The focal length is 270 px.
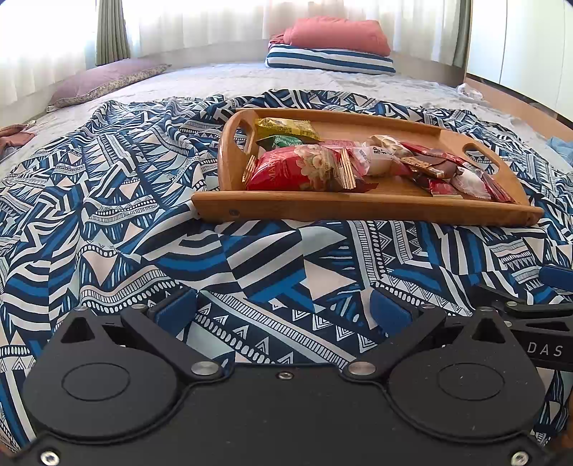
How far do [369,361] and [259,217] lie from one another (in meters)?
0.15

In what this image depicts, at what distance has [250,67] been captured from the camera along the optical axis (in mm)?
1098

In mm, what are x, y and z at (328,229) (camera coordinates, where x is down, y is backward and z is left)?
(2, -181, -30)

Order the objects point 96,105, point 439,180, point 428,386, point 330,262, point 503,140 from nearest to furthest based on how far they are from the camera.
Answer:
point 428,386
point 330,262
point 439,180
point 503,140
point 96,105

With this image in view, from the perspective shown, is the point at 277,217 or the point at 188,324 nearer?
the point at 188,324

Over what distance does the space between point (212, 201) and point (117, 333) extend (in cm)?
12.8

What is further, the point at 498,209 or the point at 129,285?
the point at 498,209

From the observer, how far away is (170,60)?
1.34m

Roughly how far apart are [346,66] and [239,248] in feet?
4.03

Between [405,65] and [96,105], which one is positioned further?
[405,65]

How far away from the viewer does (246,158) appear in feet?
0.82

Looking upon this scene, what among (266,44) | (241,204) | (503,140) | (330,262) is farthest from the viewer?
(266,44)

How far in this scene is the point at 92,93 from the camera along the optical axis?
2.765 ft

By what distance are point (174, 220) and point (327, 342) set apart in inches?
5.27

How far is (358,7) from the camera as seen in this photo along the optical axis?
116.7cm

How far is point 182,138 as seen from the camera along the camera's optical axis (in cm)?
27.0

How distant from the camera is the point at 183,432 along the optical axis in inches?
1.48

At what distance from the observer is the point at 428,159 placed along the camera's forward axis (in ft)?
0.83

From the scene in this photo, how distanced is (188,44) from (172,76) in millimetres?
464

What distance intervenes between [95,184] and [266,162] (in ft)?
0.70

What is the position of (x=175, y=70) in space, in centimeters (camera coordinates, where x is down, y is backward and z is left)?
(-91.6, -129.0, 64.6)

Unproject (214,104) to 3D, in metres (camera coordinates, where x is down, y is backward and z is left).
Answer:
(-0.185, -0.372, 0.109)

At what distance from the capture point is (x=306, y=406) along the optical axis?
4.7cm
